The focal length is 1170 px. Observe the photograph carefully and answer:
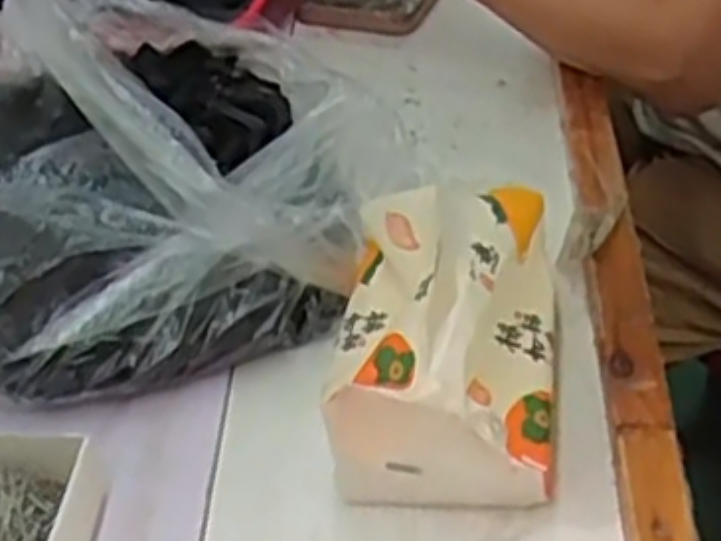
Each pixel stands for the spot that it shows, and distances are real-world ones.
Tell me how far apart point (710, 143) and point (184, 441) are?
18.39 inches

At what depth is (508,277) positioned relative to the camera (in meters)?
0.534

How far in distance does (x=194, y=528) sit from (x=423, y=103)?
341 mm

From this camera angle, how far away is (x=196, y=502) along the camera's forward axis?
512 mm

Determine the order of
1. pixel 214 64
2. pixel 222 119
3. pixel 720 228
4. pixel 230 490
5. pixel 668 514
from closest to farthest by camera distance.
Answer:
pixel 668 514 → pixel 230 490 → pixel 222 119 → pixel 214 64 → pixel 720 228

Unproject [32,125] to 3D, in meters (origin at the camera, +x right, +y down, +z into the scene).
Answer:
(-0.173, -0.077, 0.612)

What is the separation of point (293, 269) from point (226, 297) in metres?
0.035

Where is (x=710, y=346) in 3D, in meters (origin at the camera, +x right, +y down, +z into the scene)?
(0.251, 0.055, 0.851)

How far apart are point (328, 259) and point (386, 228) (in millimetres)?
38

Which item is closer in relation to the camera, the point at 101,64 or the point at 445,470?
the point at 445,470

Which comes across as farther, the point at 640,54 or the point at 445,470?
the point at 640,54

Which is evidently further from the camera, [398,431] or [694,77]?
[694,77]

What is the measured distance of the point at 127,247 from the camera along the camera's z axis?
0.540 m

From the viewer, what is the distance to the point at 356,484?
0.496 m

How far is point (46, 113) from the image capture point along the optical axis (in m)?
0.605

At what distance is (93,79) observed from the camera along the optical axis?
57.4 centimetres

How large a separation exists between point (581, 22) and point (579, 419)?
0.262m

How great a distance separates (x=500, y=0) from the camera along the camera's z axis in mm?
718

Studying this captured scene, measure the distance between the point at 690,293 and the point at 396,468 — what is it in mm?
395

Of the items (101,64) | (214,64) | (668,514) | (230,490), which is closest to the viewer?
(668,514)

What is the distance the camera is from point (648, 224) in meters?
0.825

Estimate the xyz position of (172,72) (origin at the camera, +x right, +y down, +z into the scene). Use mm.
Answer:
(-106, -112, 657)

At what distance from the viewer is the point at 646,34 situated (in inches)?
25.55
